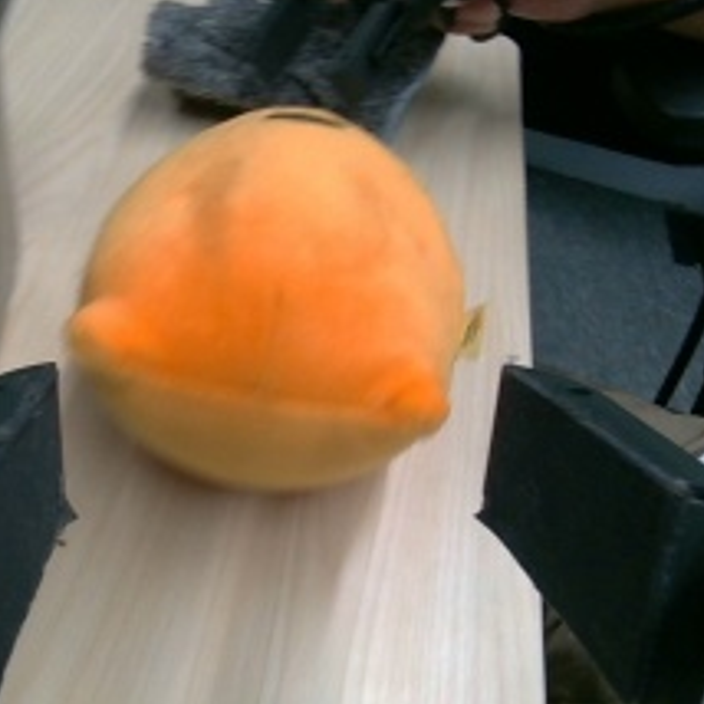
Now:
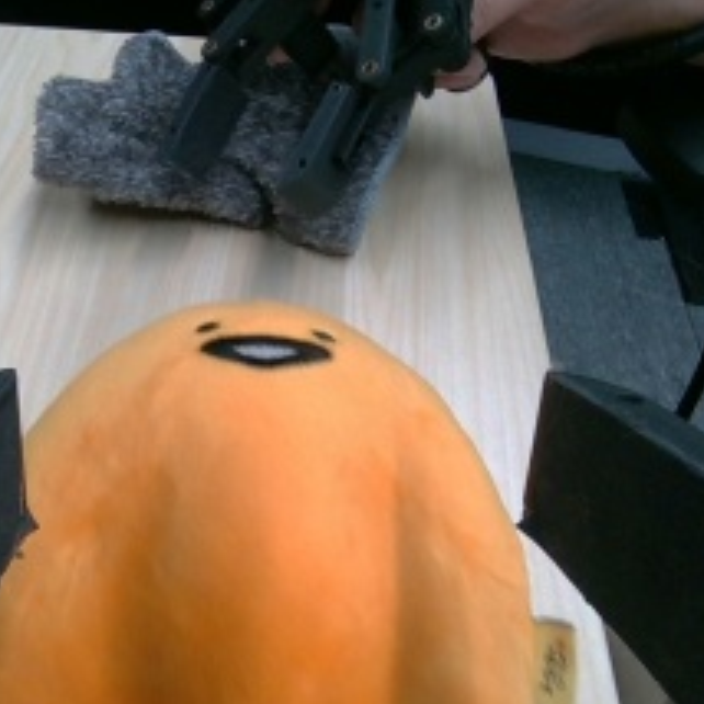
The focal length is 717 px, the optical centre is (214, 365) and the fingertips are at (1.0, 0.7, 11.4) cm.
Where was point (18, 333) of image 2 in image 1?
[114, 187]
